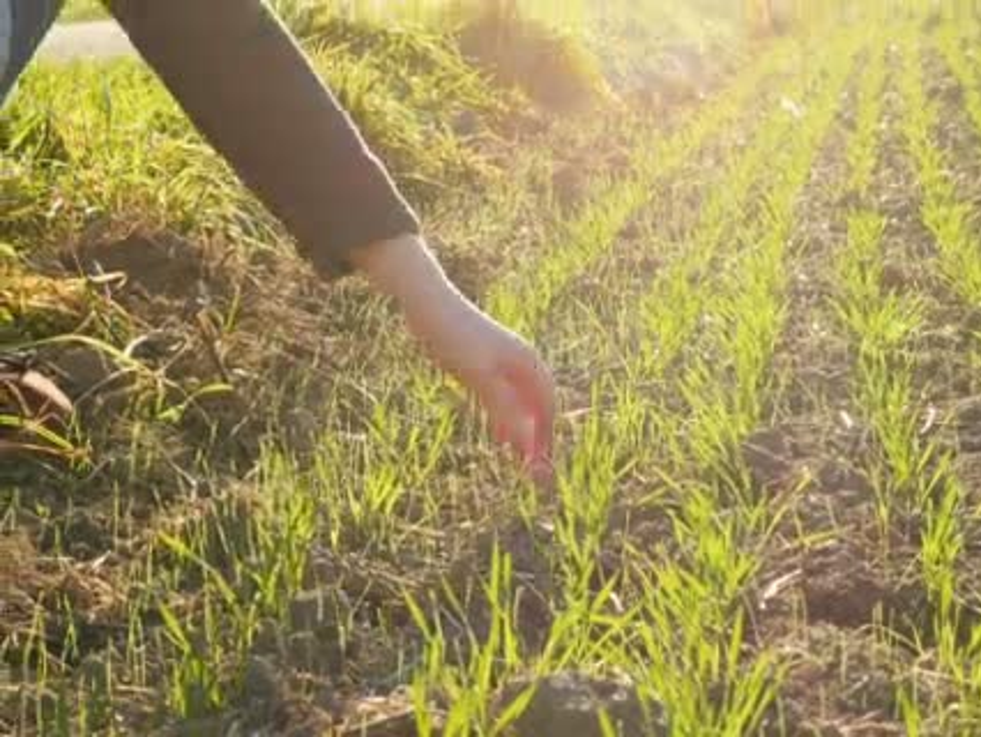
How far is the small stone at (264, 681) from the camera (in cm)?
151.2
